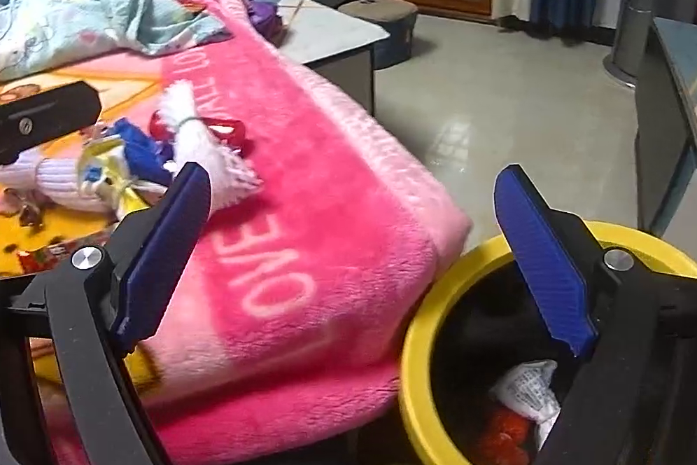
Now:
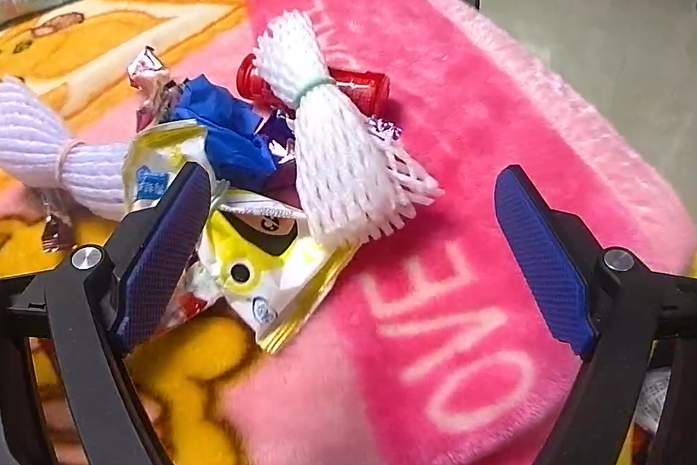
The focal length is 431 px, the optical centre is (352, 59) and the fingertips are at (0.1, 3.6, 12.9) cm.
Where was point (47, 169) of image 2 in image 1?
[27, 173]
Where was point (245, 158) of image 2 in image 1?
[146, 161]
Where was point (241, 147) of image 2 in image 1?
[144, 155]
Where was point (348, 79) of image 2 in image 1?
[218, 124]
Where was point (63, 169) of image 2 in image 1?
[37, 172]
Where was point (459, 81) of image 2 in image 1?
[297, 126]
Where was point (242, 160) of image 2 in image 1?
[144, 161]
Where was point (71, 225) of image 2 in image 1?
[39, 212]
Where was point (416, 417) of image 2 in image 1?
[236, 306]
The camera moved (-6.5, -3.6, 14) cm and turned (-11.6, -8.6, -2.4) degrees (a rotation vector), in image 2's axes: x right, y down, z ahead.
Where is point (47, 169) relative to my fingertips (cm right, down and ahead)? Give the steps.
Same point in image 1: (27, 173)
Lens distortion: too large to triangulate
Depth by eye ~ 18.5 cm
Right of the camera ~ -16.6 cm
Down from the camera ~ 6.0 cm
From the fingertips = (right, down, depth) - fingertips = (-16.6, 6.0, 18.5) - (0.1, 3.6, 12.9) = (-16.7, 2.4, 5.6) cm
If I closed now, would that point be between the fingertips? no
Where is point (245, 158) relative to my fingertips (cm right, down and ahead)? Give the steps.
Same point in image 1: (146, 161)
Lens distortion: too large to triangulate
Depth by eye ~ 18.6 cm
Right of the camera ~ -4.8 cm
Down from the camera ~ 4.5 cm
From the fingertips = (right, down, depth) - fingertips = (-4.8, 4.5, 18.6) - (0.1, 3.6, 12.9) = (-4.9, 0.9, 5.7) cm
If I closed now, would that point be between the fingertips? no
